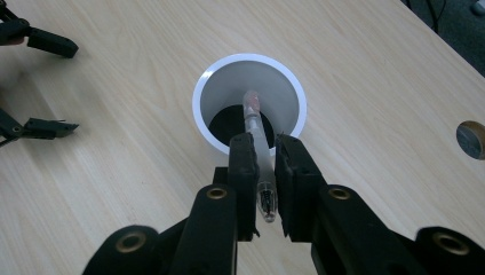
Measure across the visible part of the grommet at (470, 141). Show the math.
True size ≈ 4.7 cm
Edge pixels: (470, 120), (470, 156)
Size in the image = 156 - 120 = 36 px
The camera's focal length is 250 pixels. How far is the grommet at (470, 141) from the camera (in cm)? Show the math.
Distance = focal length · true size / size in the image = 250 · 4.7 / 36 = 32.6 cm
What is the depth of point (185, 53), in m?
0.301
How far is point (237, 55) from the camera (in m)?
0.197
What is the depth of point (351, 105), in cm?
30.2
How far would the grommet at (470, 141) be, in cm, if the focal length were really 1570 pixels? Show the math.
Distance = focal length · true size / size in the image = 1570 · 4.7 / 36 = 205.0 cm
